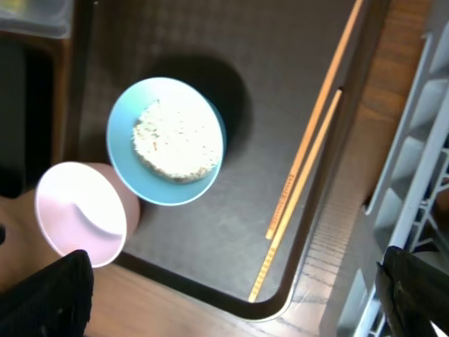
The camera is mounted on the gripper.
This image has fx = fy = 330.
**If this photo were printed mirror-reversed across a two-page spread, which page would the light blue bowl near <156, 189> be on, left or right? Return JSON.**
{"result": "right"}

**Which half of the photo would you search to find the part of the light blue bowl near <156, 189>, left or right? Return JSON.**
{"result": "left"}

